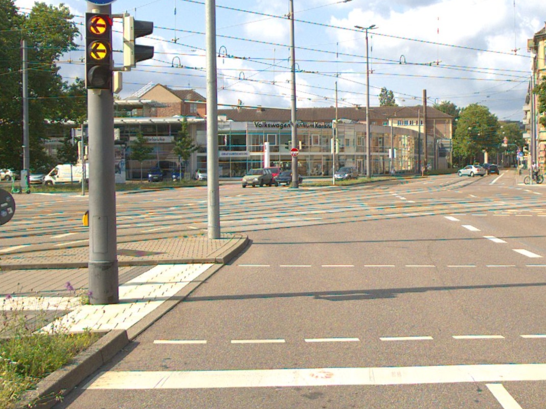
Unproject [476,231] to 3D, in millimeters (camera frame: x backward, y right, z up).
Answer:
(-20684, 5149, -649)

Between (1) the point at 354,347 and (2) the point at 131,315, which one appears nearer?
(1) the point at 354,347

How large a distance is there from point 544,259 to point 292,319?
759cm

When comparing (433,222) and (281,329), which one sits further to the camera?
(433,222)

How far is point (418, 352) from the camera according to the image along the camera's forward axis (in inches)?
280

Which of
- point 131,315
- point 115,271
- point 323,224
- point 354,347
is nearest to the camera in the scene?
point 354,347

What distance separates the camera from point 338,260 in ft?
47.1

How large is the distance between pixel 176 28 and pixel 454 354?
2160 cm

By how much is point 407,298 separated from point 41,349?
4.97m

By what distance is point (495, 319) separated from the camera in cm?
859

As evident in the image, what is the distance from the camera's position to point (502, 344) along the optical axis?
736cm

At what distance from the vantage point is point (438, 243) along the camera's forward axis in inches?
694

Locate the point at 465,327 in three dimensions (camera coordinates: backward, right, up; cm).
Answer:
(-811, 190, -116)

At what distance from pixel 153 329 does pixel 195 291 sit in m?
2.56

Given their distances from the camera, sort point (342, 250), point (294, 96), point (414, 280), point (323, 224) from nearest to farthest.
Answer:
point (414, 280) → point (342, 250) → point (323, 224) → point (294, 96)

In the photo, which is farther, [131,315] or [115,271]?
[115,271]

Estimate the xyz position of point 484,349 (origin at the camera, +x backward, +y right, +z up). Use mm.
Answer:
(-7184, 1847, -1205)

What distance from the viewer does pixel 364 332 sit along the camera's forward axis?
26.1 ft

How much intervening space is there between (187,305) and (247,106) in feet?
164

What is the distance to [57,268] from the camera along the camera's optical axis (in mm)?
13274

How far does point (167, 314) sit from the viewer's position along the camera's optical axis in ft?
29.5

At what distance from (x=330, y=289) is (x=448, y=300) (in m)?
1.64

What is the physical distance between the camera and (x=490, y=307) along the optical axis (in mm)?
9239
